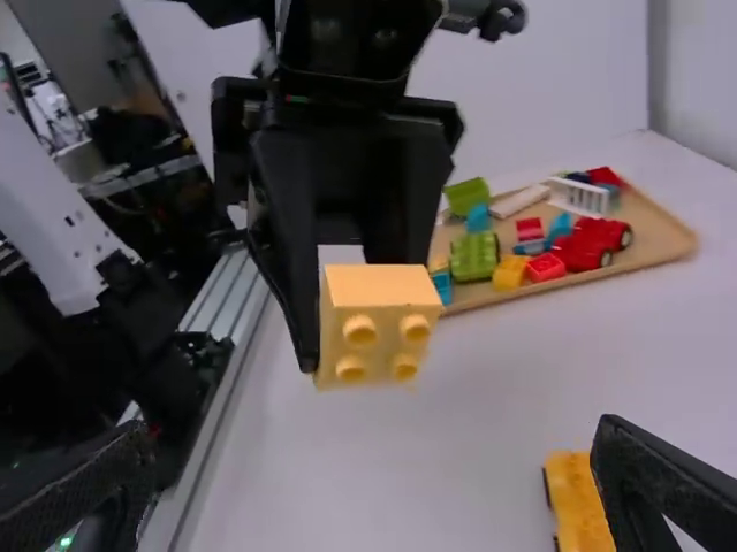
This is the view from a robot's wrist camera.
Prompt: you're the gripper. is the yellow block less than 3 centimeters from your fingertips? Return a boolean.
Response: False

